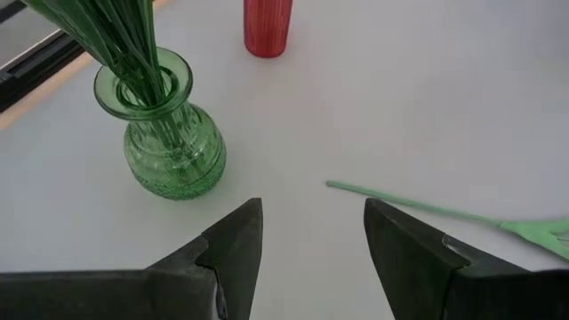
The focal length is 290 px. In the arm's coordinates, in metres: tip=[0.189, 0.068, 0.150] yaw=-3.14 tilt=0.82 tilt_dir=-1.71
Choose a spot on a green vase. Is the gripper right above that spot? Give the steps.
Green vase: pixel (174, 146)
Going straight down, the gripper lands at: (272, 266)
Error right in the image: about -0.074 m
Error up in the image: about 0.061 m
Image right, in the arm's axes = (cos(yaw), sin(yaw)) = (cos(-3.14), sin(-3.14)) = (-1.000, -0.002)
Image up, in the arm's axes = (-sin(yaw), cos(yaw)) = (0.002, -1.000)
Move = error right * image right + error up * image up = -0.074 * (-1.000, -0.002) + 0.061 * (0.002, -1.000) = (0.074, -0.061) m
Target = tip + move = (0.189, 0.068) + (0.074, -0.061) = (0.263, 0.007) m
Distance to move = sqrt(0.074^2 + (-0.061)^2) = 0.096 m
Lined up (within 0.02 m)? 0.096 >= 0.02, so no
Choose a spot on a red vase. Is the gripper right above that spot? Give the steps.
Red vase: pixel (263, 36)
Going straight down, the gripper lands at: (272, 266)
Error right in the image: about -0.020 m
Error up in the image: about 0.233 m
Image right, in the arm's axes = (cos(yaw), sin(yaw)) = (cos(-3.14), sin(-3.14)) = (-1.000, -0.002)
Image up, in the arm's axes = (-sin(yaw), cos(yaw)) = (0.002, -1.000)
Move = error right * image right + error up * image up = -0.020 * (-1.000, -0.002) + 0.233 * (0.002, -1.000) = (0.020, -0.233) m
Target = tip + move = (0.189, 0.068) + (0.020, -0.233) = (0.209, -0.165) m
Distance to move = sqrt(0.020^2 + (-0.233)^2) = 0.234 m
Lined up (within 0.02 m)? 0.234 >= 0.02, so no
